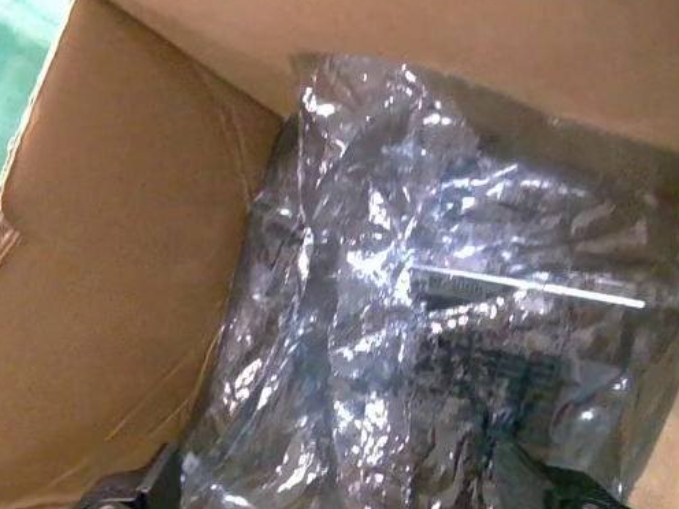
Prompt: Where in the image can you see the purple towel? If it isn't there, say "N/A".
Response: N/A

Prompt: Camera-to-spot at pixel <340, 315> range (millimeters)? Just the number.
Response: 230

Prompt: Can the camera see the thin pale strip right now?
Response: Yes.

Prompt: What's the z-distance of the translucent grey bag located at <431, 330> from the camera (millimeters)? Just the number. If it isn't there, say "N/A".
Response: 205

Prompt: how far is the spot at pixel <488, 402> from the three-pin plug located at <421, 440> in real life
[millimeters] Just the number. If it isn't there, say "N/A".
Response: N/A

